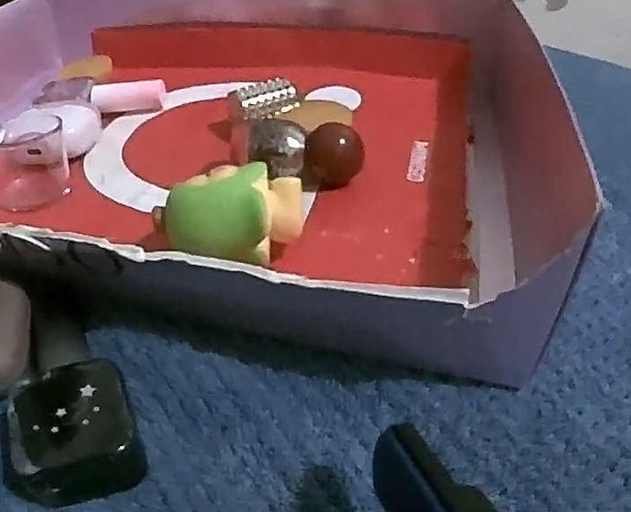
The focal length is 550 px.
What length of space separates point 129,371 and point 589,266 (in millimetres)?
183

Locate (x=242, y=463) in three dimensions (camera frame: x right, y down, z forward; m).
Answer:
(-0.018, 0.056, 0.140)

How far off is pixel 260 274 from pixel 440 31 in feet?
0.756

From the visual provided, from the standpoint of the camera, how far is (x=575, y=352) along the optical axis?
0.173 metres

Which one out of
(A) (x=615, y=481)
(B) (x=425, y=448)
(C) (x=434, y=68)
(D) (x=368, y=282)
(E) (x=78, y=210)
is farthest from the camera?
(C) (x=434, y=68)

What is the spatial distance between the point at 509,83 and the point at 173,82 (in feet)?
0.666

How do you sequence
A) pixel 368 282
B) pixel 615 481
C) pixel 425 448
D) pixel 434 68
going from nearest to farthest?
1. pixel 425 448
2. pixel 615 481
3. pixel 368 282
4. pixel 434 68

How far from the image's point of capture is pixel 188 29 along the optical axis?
1.077ft

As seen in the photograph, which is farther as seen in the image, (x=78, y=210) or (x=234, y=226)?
(x=78, y=210)

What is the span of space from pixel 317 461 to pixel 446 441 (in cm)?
3.8

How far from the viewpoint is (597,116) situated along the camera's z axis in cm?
32.0

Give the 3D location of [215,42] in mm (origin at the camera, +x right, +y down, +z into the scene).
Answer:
(-59, -139, 329)

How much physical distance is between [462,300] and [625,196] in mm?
176

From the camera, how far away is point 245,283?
147 millimetres

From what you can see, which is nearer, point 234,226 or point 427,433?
point 427,433

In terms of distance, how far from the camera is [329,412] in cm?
15.4

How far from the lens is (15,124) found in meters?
0.242

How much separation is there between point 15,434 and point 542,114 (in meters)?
0.202

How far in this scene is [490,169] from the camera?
25.0cm

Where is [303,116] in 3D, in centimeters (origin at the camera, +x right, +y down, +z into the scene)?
(-0.4, -6.7, 25.6)

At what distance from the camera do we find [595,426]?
151 millimetres

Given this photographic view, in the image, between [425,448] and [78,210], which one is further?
[78,210]

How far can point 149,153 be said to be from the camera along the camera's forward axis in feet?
0.865
